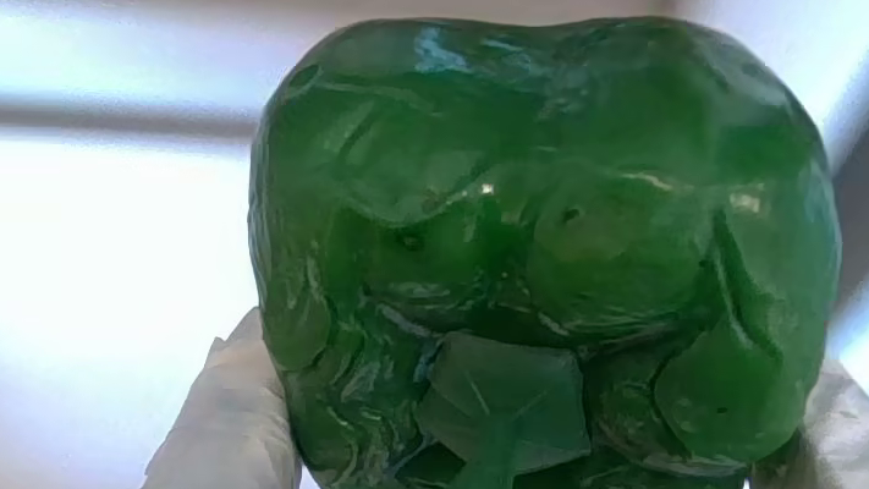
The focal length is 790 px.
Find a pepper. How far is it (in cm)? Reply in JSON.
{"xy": [546, 216], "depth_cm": 8.0}
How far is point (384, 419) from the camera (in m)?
0.096
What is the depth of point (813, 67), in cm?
23.3
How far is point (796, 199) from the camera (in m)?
0.079
